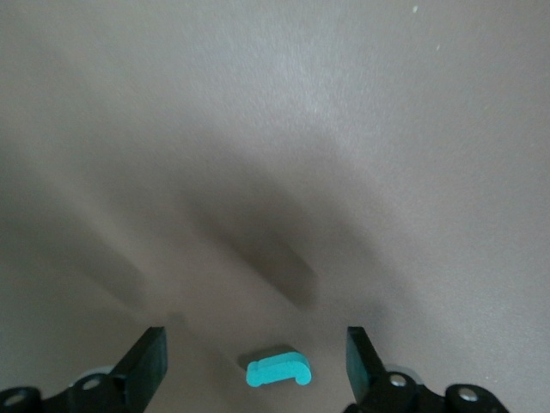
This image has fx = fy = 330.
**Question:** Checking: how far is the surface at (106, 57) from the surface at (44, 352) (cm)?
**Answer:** ~15.3 centimetres

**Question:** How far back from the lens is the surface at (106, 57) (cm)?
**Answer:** ~14.6 centimetres

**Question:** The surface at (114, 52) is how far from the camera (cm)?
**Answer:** ~14.6 centimetres

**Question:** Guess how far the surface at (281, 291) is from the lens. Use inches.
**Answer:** ~6.6 inches

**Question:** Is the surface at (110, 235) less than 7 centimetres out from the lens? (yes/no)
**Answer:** No

